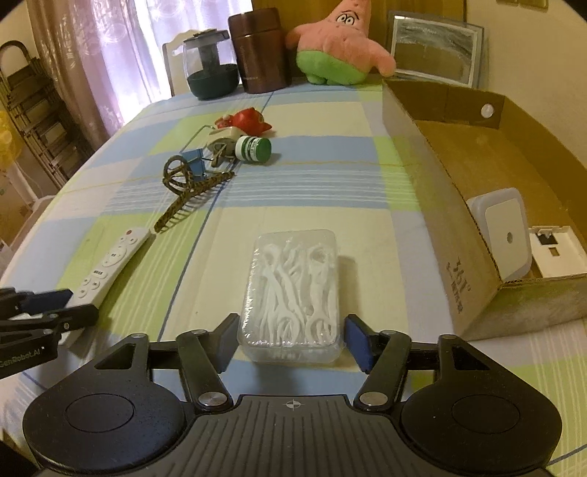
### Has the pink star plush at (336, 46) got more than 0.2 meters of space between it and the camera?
Yes

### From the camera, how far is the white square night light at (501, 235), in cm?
13.8 centimeters

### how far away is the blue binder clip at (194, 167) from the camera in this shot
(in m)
0.281 meters

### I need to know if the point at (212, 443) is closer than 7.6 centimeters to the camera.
Yes

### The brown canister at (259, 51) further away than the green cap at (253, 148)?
Yes

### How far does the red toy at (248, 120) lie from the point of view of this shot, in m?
0.329 meters

